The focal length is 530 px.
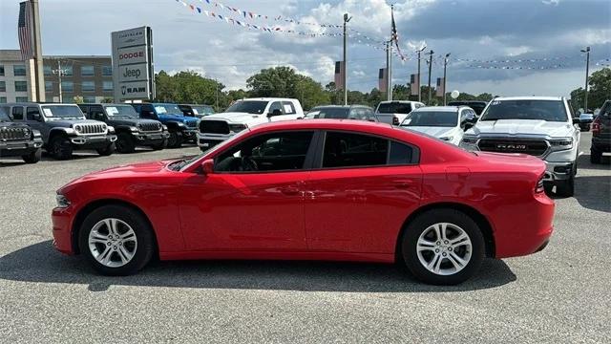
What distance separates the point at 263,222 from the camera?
4812 mm

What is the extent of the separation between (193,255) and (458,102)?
26.0 m

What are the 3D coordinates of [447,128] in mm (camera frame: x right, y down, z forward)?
(3453, -1058, 12820)

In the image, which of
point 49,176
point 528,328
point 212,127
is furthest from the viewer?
point 212,127

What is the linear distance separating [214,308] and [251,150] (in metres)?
1.60

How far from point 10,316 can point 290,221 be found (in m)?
2.37

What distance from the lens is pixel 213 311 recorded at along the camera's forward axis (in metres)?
4.21

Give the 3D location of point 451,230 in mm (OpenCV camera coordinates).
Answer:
(1310, 528, 4734)

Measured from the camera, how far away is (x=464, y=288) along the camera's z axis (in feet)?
15.6

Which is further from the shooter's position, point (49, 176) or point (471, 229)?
point (49, 176)

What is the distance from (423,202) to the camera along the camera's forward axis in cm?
466

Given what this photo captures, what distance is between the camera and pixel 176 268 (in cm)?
527

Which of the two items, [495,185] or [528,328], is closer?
[528,328]

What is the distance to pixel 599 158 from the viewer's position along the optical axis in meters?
14.8

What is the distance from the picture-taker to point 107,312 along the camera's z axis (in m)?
4.18

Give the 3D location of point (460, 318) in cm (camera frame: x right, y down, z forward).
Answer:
(120, 113, 407)

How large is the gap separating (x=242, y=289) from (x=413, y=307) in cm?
150

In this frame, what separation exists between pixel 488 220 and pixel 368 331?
1619 mm

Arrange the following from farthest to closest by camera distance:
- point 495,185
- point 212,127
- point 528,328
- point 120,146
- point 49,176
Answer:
point 120,146, point 212,127, point 49,176, point 495,185, point 528,328

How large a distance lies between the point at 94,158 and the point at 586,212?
1491 cm

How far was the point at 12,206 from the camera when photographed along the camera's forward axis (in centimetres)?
869

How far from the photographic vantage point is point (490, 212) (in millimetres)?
4648

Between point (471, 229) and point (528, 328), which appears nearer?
point (528, 328)
